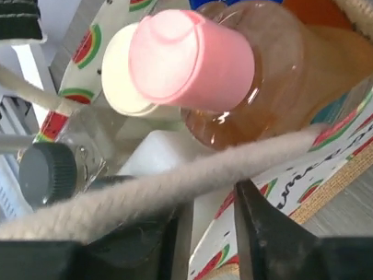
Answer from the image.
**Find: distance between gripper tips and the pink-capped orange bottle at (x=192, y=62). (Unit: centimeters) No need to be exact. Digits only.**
6

